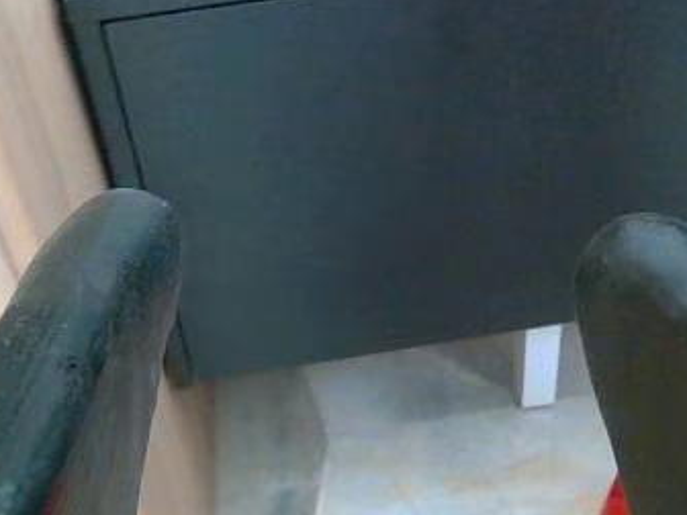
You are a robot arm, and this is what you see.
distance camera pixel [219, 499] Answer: It's about 0.886m away.
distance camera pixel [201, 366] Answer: It's about 0.692m away.
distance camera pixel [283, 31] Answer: It's about 0.528m away.
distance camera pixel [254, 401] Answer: It's about 0.991m away.
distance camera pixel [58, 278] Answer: It's about 0.078m away.
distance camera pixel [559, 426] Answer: It's about 0.929m away.
